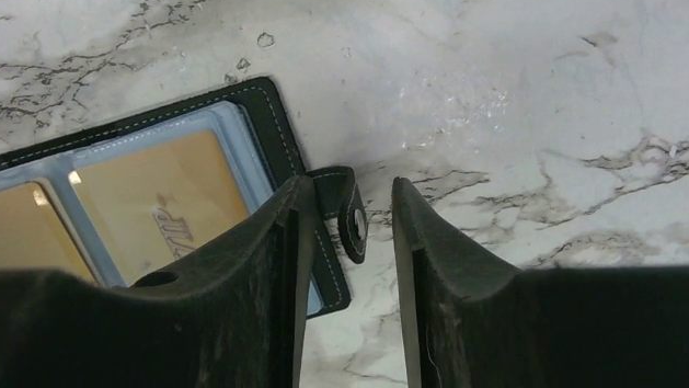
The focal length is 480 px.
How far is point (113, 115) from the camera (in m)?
0.171
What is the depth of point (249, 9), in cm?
16.3
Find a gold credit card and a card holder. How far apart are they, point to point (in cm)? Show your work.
Gold credit card: at (161, 201), depth ~ 17.2 cm
Card holder: at (112, 196), depth ~ 17.1 cm
Difference in the image plane ~ 1.8 cm
Depth difference = 17.2 - 17.1 = 0.1 cm
Straight-line distance = sqrt(difference in the image plane**2 + depth difference**2) = sqrt(1.8**2 + 0.1**2) = 1.8 cm
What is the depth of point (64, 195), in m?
0.170
